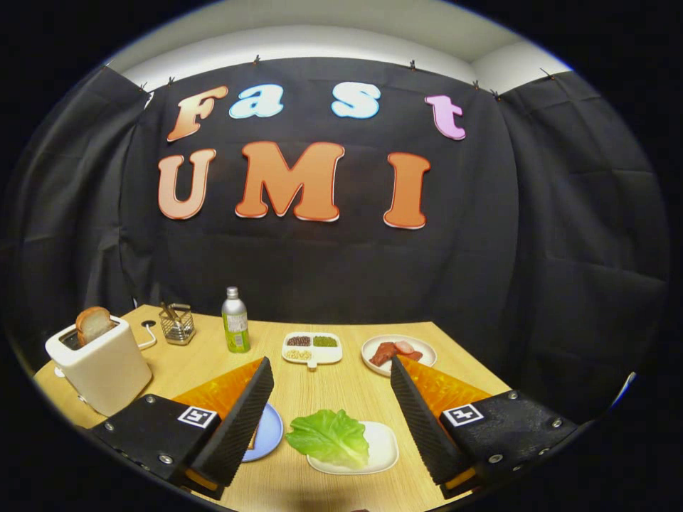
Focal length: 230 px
Question: Say the depth of the green-labelled bottle @ 235,321.
Answer: Approximately 19.6 inches.

Question: Say the depth of the blue plate @ 271,431.
Answer: Approximately 10.2 inches.

Question: Say the depth of the surface at 229,254.
Answer: Approximately 30.6 inches.

Question: Say the depth of the surface at 173,143.
Answer: Approximately 27.0 inches.

